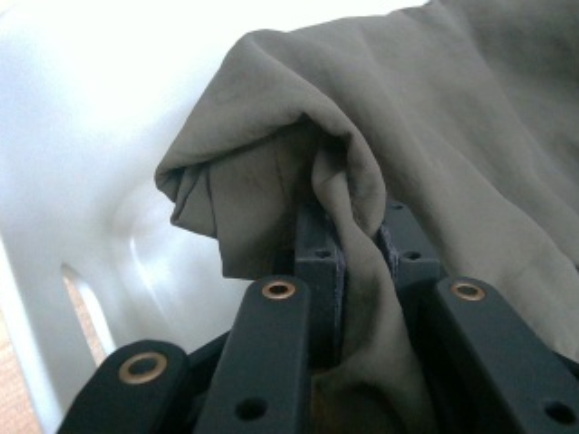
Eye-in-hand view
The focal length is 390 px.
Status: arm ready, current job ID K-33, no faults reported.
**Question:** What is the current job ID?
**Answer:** It is K-33

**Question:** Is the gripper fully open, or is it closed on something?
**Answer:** Closed on something

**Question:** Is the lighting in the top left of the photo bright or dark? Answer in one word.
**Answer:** Bright

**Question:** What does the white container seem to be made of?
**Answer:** The white container seems to be made of smooth plastic.

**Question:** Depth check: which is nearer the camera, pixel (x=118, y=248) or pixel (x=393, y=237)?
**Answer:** pixel (x=393, y=237)

